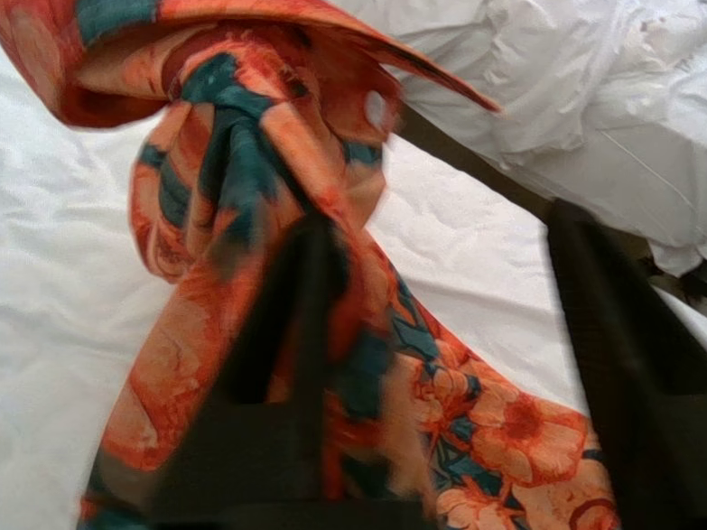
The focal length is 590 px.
Operator: Find the depth of point [675, 48].
[A] 71.5 centimetres [B] 105.3 centimetres
Robot: [B]
Operator: Find the depth of point [701, 181].
[A] 51.6 centimetres [B] 102.3 centimetres
Robot: [B]
Operator: Find the depth of point [525, 413].
[A] 46.1 centimetres [B] 26.0 centimetres
Robot: [A]
